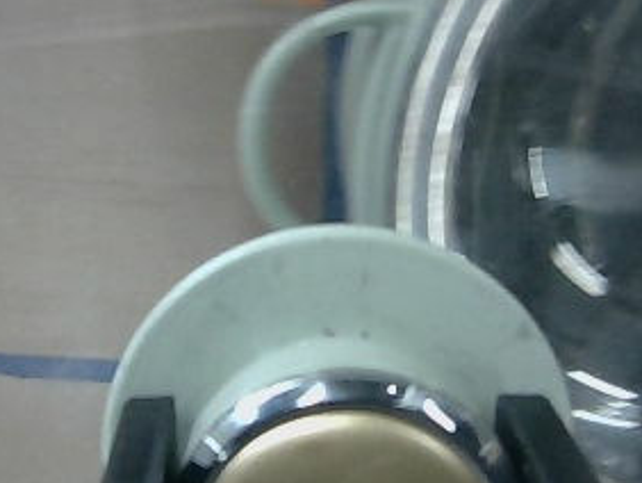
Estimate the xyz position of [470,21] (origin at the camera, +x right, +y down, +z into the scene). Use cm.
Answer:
(3.0, -4.5, 21.6)

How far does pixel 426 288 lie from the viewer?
0.147m

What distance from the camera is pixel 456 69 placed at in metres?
0.221

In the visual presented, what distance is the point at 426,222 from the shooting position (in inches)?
9.63

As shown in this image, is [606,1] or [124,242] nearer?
[606,1]

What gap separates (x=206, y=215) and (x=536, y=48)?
227 millimetres

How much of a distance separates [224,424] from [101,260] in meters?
0.317

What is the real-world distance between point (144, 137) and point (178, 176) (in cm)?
2.1

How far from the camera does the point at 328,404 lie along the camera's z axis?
12.8cm

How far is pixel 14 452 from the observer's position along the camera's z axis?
43.9 cm

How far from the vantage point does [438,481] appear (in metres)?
0.128

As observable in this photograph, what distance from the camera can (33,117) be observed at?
39.7cm

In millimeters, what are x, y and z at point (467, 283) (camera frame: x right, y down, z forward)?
(20, 6, 147)

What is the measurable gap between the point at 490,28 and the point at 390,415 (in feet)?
0.377

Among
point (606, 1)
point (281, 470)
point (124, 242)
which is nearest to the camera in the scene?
point (281, 470)

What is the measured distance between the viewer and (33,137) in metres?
0.404

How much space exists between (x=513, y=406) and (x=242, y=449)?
0.138 feet

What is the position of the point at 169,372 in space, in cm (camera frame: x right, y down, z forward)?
(-2.1, 1.8, 14.9)

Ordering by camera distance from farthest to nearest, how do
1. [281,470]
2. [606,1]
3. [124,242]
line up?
[124,242], [606,1], [281,470]

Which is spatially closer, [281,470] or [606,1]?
[281,470]

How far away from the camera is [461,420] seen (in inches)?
5.14

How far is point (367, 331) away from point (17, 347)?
1.059ft
